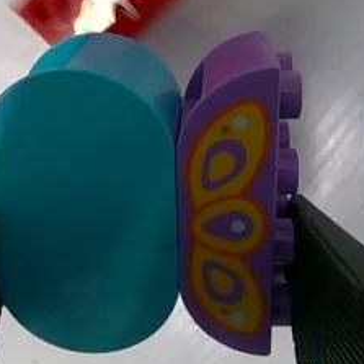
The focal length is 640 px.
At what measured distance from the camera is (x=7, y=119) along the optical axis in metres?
0.122

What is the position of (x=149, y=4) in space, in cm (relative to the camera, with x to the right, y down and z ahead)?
(-0.9, -4.9, 17.3)

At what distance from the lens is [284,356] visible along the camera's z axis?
227 millimetres

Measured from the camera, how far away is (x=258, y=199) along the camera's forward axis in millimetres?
128

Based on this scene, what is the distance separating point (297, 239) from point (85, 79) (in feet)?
0.172

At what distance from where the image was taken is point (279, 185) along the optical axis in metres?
0.131

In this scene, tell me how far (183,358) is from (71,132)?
130 millimetres

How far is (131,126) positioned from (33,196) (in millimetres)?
26

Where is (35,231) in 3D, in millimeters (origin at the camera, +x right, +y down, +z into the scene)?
(-31, 10, 135)

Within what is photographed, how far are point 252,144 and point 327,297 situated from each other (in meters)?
0.033

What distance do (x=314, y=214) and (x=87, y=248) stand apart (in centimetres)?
4.8

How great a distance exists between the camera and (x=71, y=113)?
123 millimetres

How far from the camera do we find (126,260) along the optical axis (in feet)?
0.450

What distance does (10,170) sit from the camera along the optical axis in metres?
0.127

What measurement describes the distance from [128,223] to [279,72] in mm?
44

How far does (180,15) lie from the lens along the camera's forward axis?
19.1cm

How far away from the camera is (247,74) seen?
11.9 cm

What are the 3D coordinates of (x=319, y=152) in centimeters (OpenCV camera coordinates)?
(4.3, -1.0, 20.2)
